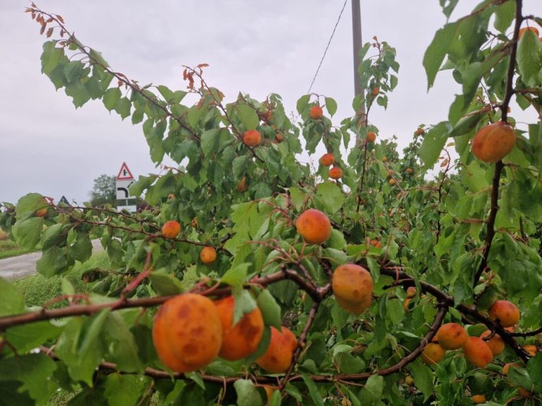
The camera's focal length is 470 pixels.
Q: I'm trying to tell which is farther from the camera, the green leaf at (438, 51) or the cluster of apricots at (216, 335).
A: green leaf
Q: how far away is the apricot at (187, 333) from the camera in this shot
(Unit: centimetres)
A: 30.6
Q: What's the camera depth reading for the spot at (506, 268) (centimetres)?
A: 60.5
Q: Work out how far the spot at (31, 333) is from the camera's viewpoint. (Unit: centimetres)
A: 31.7
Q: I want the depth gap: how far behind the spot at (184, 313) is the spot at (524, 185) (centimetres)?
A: 22.8
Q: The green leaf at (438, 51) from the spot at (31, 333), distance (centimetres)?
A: 42.3
